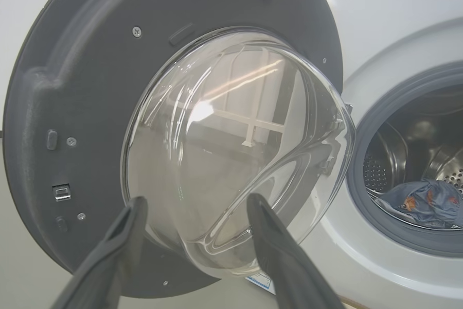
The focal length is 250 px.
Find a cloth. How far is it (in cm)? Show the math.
Location: (424, 202)
Edge pixels: (420, 225), (425, 179)
Apparent size = sqrt((425 - 420)**2 + (225 - 179)**2) = 46 px
Physical size ~ 9.3 cm
Depth = focal length * physical size / apparent size = 250 * 9.3 / 46 = 50.5 cm
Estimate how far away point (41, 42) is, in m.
0.162
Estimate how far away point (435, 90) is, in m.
0.358
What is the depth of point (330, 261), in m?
0.512
